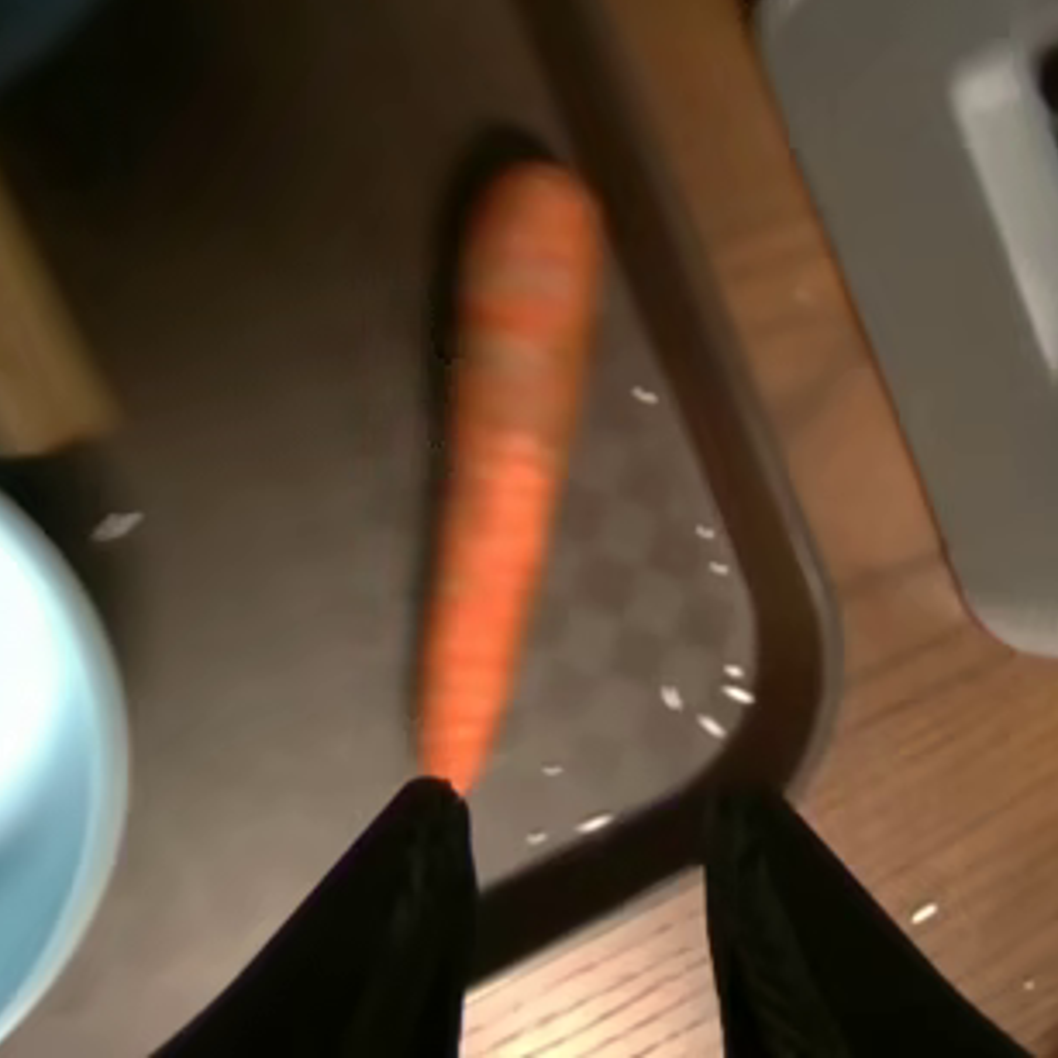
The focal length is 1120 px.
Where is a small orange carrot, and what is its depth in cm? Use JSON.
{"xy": [535, 229], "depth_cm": 21.8}
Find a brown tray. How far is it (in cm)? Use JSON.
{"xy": [267, 125], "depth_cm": 23.1}
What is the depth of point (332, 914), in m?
0.07
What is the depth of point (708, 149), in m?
0.26
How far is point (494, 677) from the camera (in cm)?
22.6
